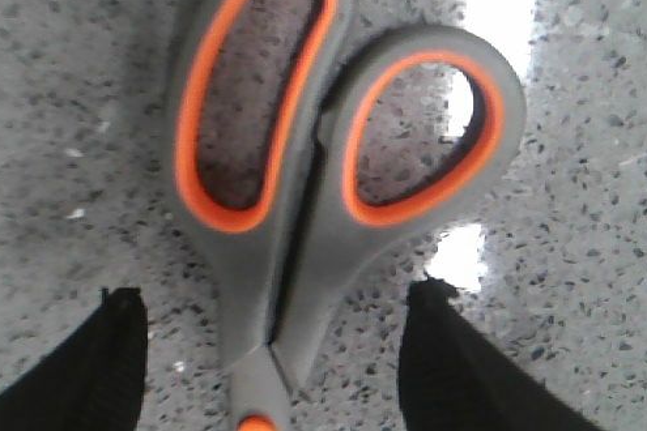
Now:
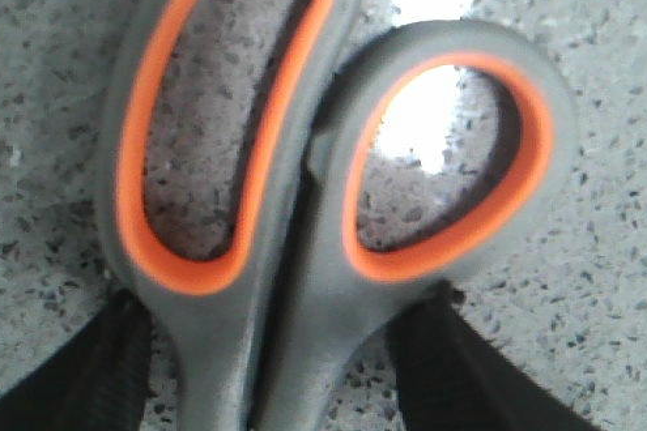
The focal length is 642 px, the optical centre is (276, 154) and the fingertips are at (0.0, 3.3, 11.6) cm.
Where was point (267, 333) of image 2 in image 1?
[286, 264]
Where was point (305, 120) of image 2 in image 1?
[315, 102]
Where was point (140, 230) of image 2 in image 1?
[192, 185]
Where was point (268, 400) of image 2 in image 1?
[286, 318]
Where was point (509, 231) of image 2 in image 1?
[473, 186]
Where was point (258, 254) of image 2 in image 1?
[278, 204]
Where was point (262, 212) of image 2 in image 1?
[281, 173]
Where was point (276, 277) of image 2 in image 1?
[295, 221]
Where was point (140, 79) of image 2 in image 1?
[195, 70]
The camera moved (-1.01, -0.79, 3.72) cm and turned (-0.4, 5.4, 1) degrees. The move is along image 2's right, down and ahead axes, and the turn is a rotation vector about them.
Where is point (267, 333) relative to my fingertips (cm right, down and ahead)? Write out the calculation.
Same point in image 1: (286, 264)
Lens distortion: small
With the camera's turn undone = (286, 264) rotated by (0.4, -5.4, -1) degrees = (227, 260)
Parallax in y = 260 − 333 = -73 px
Pixels from centre = 260 − 154 = 106 px
Depth = (focal length × move down − pixels from centre × move ahead) / parallax = (642 × (-0.79) − 106 × 3.72) / (-73) = (-507.18 − 394.32) / (-73) = -901.5 / (-73) = 12.3 cm
Right of the camera = (x − centre x) × depth / focal length = (267 − 276) × 12.3 / 642 = -0.2 cm
Down from the camera = (y − centre y) × depth / focal length = (333 − 154) × 12.3 / 642 = 3.4 cm
From the fingertips = (right, down, depth) − fingertips = (-0.2, 3.4, 12.3) − (0.0, 3.3, 11.6) = (-0.2, 0.1, 0.7) cm
Between the fingers? maybe
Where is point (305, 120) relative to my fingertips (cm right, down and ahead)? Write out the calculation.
Same point in image 1: (315, 102)
Lens distortion: small
With the camera's turn undone = (315, 102) rotated by (0.4, -5.4, -1) degrees = (253, 97)
Parallax in x = 253 − 305 = -52 px
Pixels from centre = 253 − 276 = -23 px
Depth = (focal length × move right − pixels from centre × move ahead) / parallax = (642 × (-1.01) − (-23) × 3.72) / (-52) = (-648.42 − (-85.56)) / (-52) = -562.86 / (-52) = 10.8 cm
Right of the camera = (x − centre x) × depth / focal length = (305 − 276) × 10.8 / 642 = 0.5 cm
Down from the camera = (y − centre y) × depth / focal length = (120 − 154) × 10.8 / 642 = -0.6 cm
From the fingertips = (right, down, depth) − fingertips = (0.5, -0.6, 10.8) − (0.0, 3.3, 11.6) = (0.5, -3.9, -0.8) cm
Between the fingers? no
